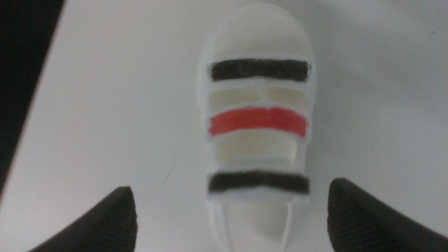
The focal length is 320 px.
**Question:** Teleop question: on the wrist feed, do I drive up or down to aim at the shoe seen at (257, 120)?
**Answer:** Up.

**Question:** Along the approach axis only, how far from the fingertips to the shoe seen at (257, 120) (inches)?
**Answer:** Still 0.3 inches.

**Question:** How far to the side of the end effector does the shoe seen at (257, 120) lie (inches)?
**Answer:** About 0.3 inches to the right.

